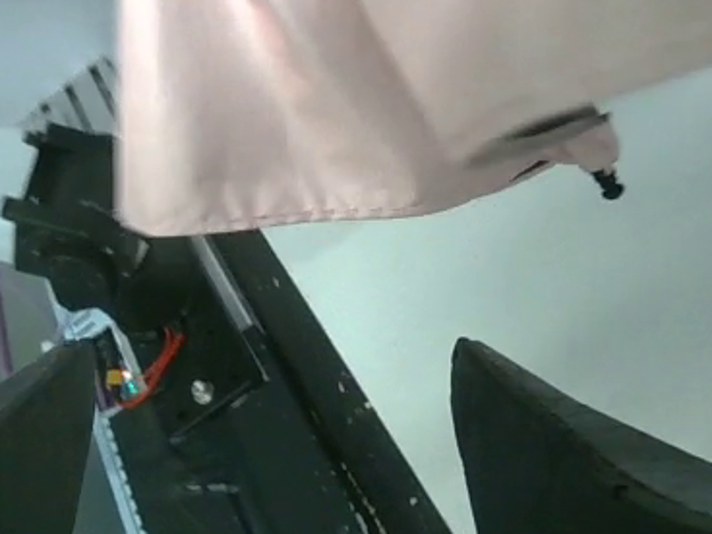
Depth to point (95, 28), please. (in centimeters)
69.9
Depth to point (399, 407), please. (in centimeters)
43.6
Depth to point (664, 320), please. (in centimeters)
40.5
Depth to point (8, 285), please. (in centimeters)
61.6
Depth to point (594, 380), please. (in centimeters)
40.2
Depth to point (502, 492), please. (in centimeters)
11.9
